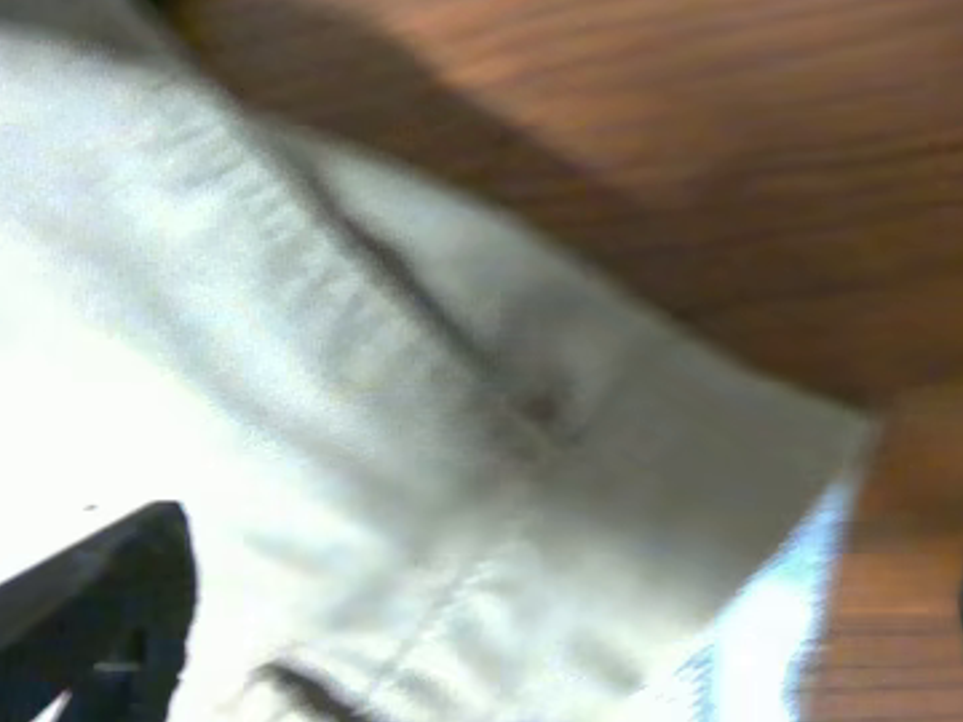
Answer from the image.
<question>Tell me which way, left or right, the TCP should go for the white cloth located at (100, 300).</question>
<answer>Confirmed: left.</answer>
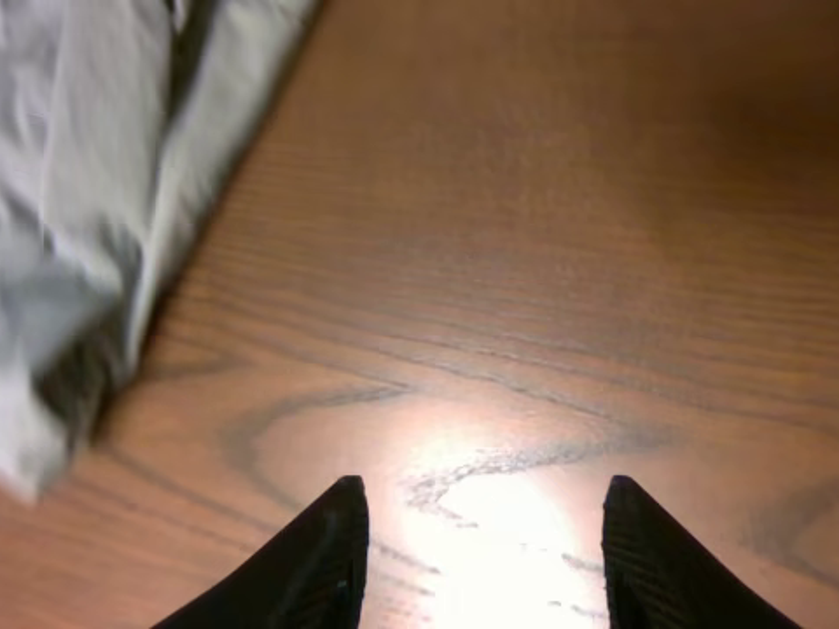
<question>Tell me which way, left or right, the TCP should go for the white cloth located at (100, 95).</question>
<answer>Confirmed: left.</answer>
